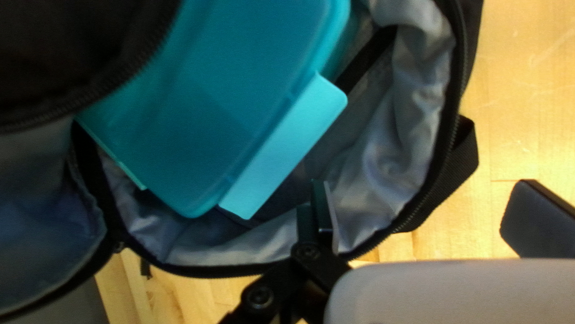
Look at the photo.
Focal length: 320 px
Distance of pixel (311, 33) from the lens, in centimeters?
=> Roughly 15.9 centimeters
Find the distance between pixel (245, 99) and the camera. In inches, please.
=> Roughly 7.0 inches
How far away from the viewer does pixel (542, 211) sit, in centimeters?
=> Roughly 12.9 centimeters
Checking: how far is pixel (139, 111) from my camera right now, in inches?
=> Roughly 8.3 inches
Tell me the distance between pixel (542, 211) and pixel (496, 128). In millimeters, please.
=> Roughly 110 millimeters
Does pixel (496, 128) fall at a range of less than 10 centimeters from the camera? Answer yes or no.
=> No
